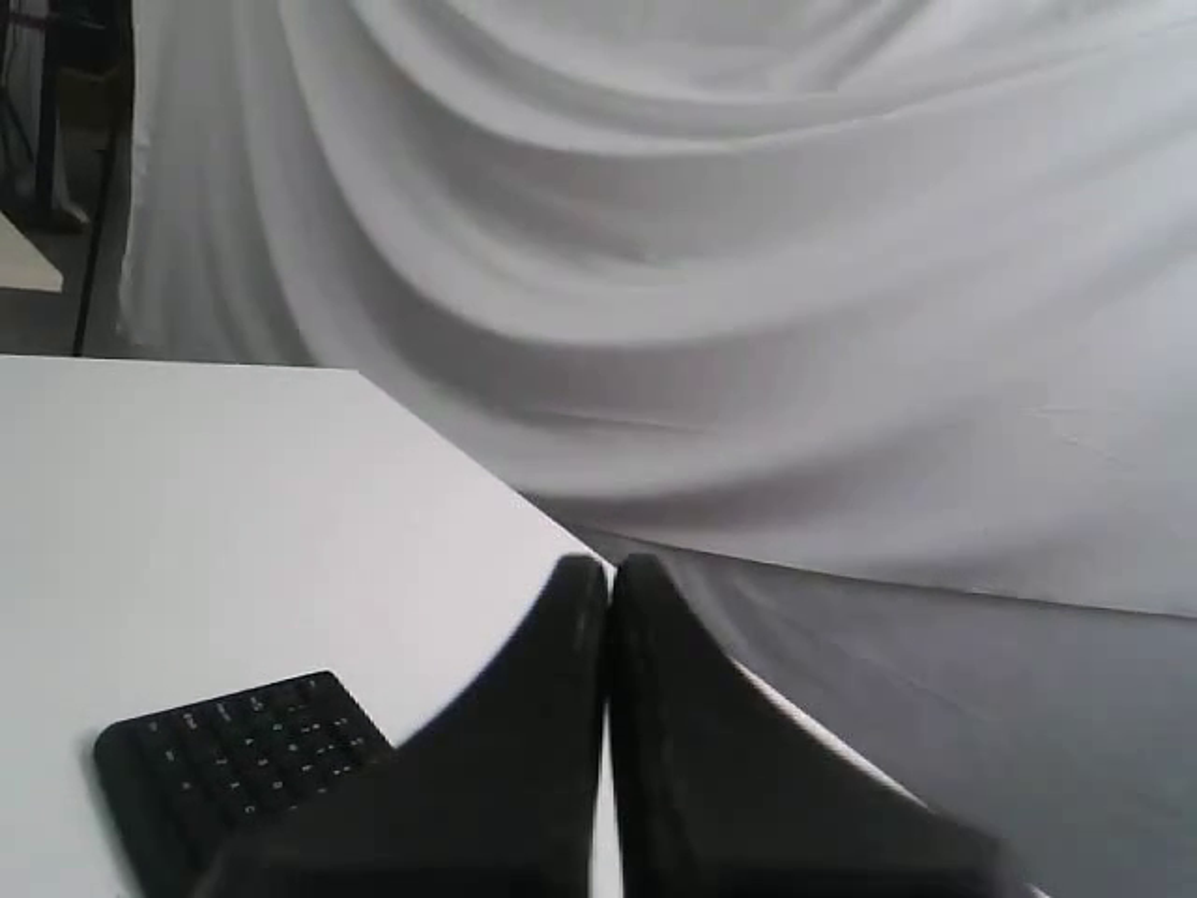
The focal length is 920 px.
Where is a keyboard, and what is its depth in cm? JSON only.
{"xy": [193, 775], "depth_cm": 48.8}
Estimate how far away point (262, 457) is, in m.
0.893
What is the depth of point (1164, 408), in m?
1.006
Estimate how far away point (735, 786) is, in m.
0.064
